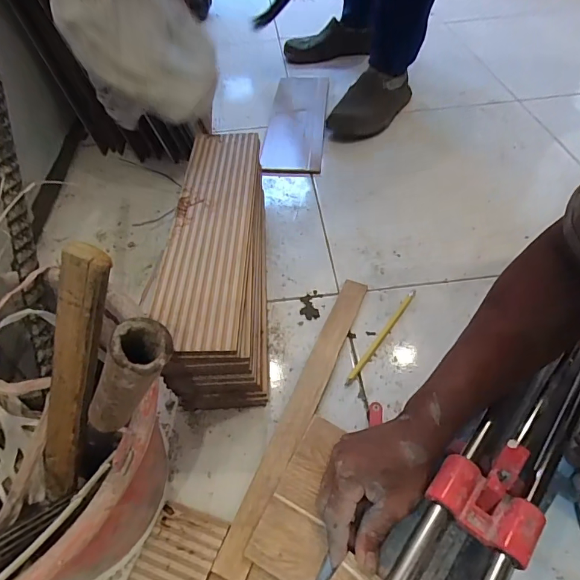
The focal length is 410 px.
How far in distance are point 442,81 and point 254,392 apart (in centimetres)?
98.1

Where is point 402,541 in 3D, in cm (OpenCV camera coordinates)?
(10.6, 23.8, 38.9)

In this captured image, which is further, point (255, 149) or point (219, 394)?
point (255, 149)

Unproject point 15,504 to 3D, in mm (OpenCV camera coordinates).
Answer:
(-204, 160, 304)

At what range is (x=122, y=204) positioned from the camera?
780mm

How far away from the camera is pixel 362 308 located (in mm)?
595

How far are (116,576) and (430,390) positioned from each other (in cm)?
35.4

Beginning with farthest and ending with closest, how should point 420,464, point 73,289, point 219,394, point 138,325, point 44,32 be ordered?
point 44,32 > point 219,394 > point 420,464 > point 73,289 > point 138,325

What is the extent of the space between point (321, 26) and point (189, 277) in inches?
39.24

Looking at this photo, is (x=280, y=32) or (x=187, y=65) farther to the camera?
(x=280, y=32)

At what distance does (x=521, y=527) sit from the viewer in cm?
32.9

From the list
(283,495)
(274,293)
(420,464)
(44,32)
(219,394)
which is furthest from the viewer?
(44,32)

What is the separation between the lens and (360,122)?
0.877m

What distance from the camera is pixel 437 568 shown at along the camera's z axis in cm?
37.4

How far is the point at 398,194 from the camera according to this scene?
2.519 feet

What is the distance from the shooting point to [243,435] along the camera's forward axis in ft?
1.592

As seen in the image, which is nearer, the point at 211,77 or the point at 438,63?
the point at 211,77

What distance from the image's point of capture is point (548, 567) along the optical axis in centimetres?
39.1

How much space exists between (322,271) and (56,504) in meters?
0.447

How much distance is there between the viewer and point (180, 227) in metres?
0.521

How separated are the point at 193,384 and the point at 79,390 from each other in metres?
0.198

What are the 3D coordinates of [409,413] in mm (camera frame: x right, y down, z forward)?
(114, 119, 398)

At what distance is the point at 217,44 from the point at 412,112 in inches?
25.79
